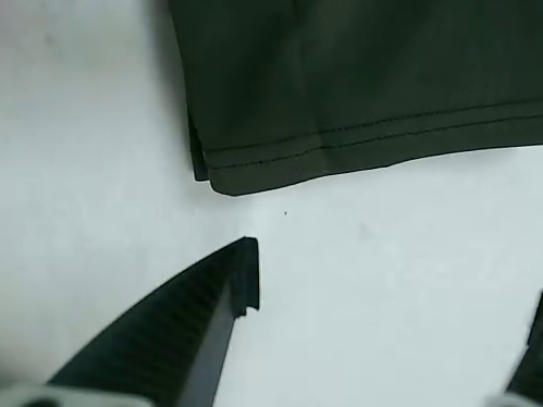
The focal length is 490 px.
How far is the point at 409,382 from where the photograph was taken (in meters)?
0.242

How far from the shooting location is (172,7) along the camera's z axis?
16.9cm

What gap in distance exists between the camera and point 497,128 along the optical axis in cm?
17.9

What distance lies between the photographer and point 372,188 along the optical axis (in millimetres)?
212

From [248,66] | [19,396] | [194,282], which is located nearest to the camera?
[19,396]

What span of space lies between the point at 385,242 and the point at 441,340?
59 millimetres

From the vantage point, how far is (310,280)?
0.730 feet

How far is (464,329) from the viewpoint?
0.235m

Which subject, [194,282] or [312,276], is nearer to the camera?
[194,282]

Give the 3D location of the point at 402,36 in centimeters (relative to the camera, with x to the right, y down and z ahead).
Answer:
(4.7, -6.0, 17.4)

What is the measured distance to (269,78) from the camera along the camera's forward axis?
0.173m

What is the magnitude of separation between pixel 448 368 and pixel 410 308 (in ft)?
0.129

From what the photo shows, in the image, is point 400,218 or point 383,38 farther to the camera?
point 400,218

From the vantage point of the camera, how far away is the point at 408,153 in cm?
18.3

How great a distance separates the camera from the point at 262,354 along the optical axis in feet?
0.760

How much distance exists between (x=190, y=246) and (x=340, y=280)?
0.225 ft

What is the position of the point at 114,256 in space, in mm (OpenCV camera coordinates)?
(-67, 22, 213)

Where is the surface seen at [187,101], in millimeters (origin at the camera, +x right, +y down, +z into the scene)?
(-30, -36, 174)

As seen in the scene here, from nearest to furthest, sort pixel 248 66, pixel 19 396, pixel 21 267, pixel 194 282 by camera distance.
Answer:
1. pixel 19 396
2. pixel 194 282
3. pixel 248 66
4. pixel 21 267

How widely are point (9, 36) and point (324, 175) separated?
0.130m

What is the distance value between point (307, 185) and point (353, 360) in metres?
0.090

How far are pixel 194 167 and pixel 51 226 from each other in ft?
0.216
